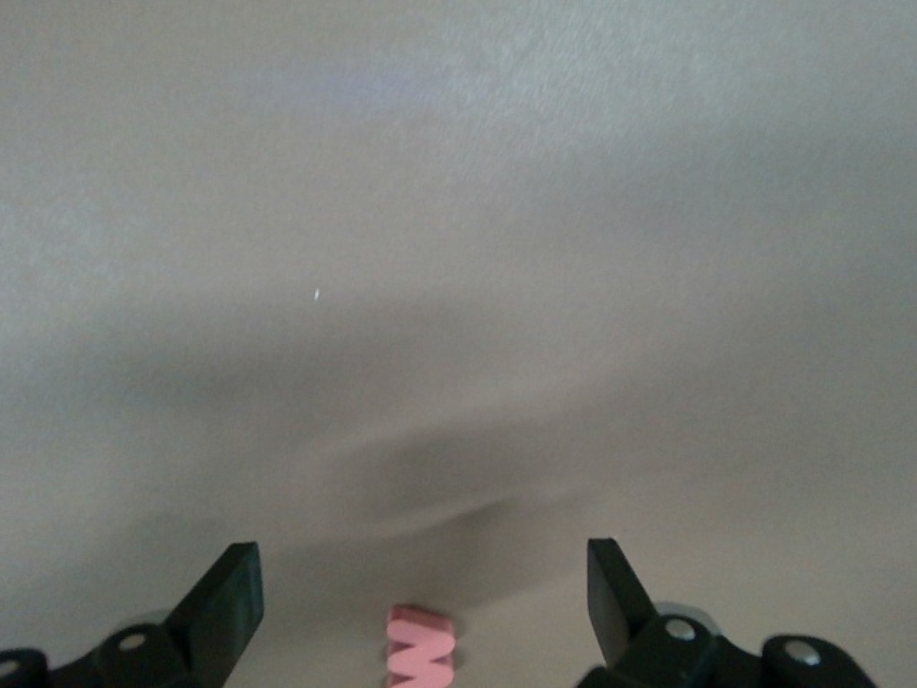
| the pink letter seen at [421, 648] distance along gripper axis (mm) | 26 |
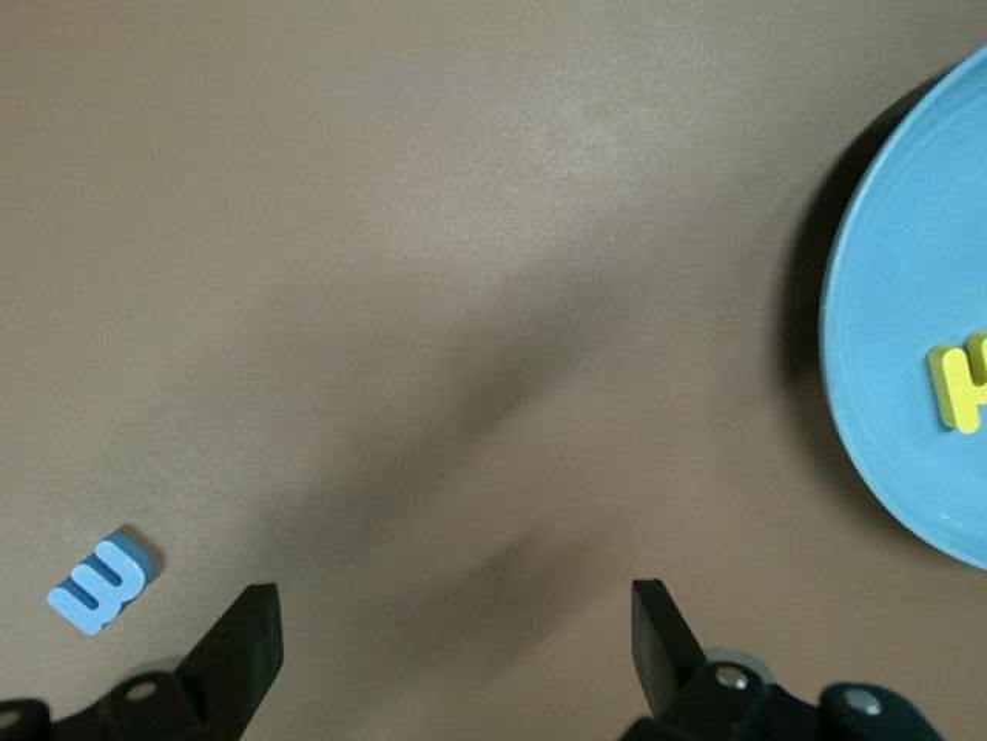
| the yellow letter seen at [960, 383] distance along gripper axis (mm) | 56 |
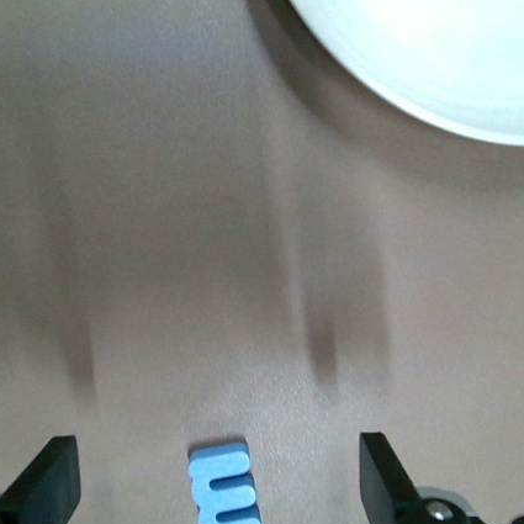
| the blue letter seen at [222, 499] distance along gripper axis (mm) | 14 |
